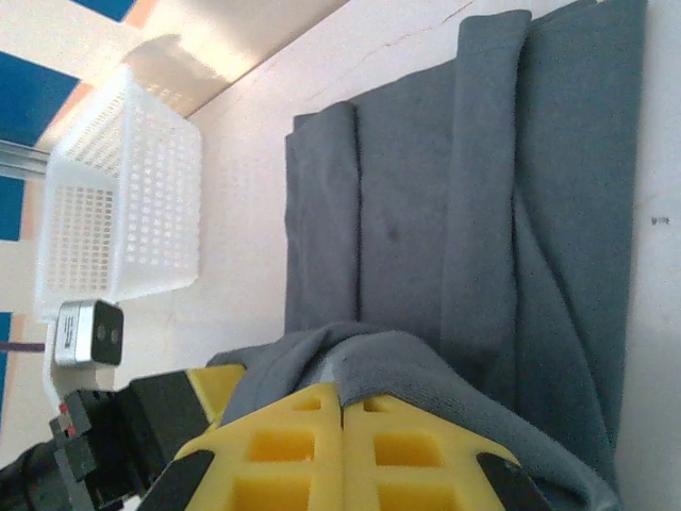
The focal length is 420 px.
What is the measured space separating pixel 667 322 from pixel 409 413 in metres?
0.171

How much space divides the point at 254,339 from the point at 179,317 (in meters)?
0.162

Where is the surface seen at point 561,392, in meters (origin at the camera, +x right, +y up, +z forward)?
(0.109, -0.067, 0.203)

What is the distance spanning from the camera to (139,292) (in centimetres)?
41.8

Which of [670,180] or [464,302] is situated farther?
[464,302]

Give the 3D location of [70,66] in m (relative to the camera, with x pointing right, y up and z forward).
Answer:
(-0.285, 0.201, 0.441)

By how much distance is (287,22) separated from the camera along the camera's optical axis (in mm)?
384

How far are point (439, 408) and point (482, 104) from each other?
0.663 feet

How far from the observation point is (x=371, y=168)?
313 mm

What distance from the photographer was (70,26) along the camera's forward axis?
38.2 cm

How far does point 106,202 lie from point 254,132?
384 mm

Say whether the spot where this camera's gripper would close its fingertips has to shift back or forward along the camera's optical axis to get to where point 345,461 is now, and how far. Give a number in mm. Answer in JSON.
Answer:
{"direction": "back", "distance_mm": 32}

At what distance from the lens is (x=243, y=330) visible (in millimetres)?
412

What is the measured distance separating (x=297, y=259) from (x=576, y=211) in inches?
8.70

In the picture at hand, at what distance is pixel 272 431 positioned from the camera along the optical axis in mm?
71

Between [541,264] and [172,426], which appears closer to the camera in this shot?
[541,264]

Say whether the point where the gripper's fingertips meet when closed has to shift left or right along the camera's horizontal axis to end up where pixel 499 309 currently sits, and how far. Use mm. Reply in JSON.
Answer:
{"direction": "right", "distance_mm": 88}

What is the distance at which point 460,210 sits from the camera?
0.820 feet

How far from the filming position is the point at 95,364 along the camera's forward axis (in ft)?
0.878

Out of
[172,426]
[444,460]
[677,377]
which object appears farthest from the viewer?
[172,426]

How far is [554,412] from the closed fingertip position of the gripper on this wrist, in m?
0.159

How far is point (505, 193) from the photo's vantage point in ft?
0.765

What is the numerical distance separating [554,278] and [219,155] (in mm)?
382

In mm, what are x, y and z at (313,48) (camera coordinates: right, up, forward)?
(-23, 188, 378)

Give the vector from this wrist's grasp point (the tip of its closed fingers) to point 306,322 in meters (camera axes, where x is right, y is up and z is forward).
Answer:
(-0.027, -0.021, 0.253)

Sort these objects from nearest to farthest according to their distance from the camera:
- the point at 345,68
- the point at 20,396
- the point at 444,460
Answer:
the point at 444,460 < the point at 345,68 < the point at 20,396

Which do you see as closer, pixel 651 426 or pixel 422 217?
pixel 651 426
